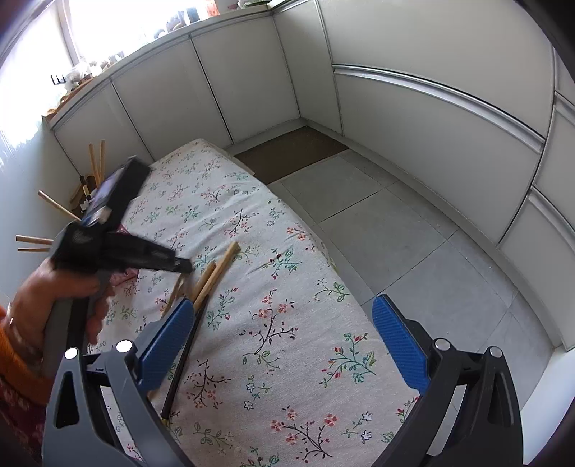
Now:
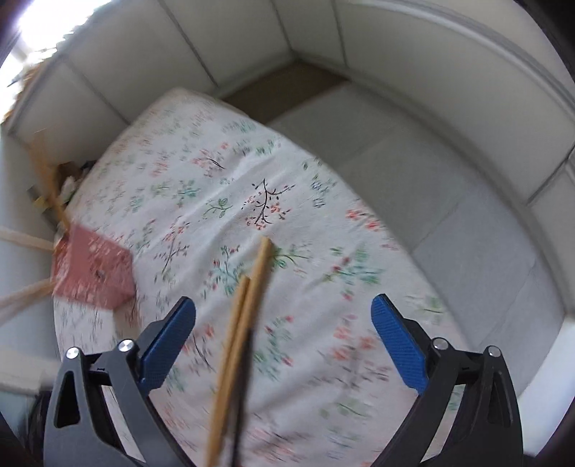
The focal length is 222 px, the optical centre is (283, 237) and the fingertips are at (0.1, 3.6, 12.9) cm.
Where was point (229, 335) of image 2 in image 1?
[193, 298]
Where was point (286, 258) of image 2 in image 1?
[243, 254]
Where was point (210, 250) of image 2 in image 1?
[197, 248]
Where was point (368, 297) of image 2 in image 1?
[288, 278]
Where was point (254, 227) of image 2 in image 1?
[228, 236]
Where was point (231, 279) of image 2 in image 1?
[206, 265]
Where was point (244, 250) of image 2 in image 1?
[218, 248]
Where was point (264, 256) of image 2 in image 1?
[230, 252]
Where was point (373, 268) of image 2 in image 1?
[294, 261]
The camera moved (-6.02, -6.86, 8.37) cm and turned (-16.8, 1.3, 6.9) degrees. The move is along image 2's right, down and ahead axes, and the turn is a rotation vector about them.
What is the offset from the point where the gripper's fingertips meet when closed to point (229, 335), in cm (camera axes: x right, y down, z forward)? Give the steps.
In image 1: (193, 298)
Lens distortion: small
Without the rotation = (193, 298) rotated by (16.8, -1.3, -6.9) degrees = (195, 242)
Disparity in y = 242 − 335 = -93 px
Pixels from centre = 242 − 237 = 5 px
Depth = (focal length × move down − pixels from centre × move ahead) ÷ disparity = (222 × (-6.86) − 5 × 8.37) ÷ (-93) = (-1522.92 − 41.85) ÷ (-93) = -1564.77 ÷ (-93) = 16.8 cm
Right of the camera ≈ -4.5 cm
Down from the camera ≈ 8.1 cm
Offset = (right, down, depth) − fingertips = (-4.5, 8.1, 16.8) − (0.1, 3.6, 12.9) = (-4.6, 4.5, 3.9) cm
Would closing now pinch that exact spot? no
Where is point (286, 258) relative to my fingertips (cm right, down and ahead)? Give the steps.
In image 1: (243, 254)
Lens distortion: small
Without the rotation = (243, 254) rotated by (16.8, -1.3, -6.9) degrees = (235, 193)
Disparity in y = 193 − 258 = -65 px
Pixels from centre = 193 − 237 = -44 px
Depth = (focal length × move down − pixels from centre × move ahead) ÷ disparity = (222 × (-6.86) − (-44) × 8.37) ÷ (-65) = (-1522.92 − (-368.28)) ÷ (-65) = -1154.64 ÷ (-65) = 17.8 cm
Right of the camera = (x − centre x) × depth ÷ focal length = (286 − 283) × 17.8 ÷ 222 = 0.2 cm
Down from the camera = (y − centre y) × depth ÷ focal length = (258 − 237) × 17.8 ÷ 222 = 1.7 cm
Offset = (right, down, depth) − fingertips = (0.2, 1.7, 17.8) − (0.1, 3.6, 12.9) = (0.1, -1.9, 4.9) cm
Would closing now pinch that exact spot? no
